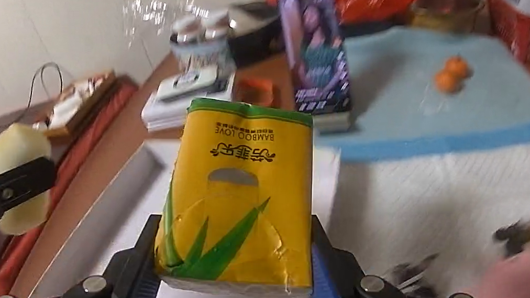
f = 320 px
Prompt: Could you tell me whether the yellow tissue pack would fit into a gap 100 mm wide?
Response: Yes

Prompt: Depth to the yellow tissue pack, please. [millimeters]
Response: 101

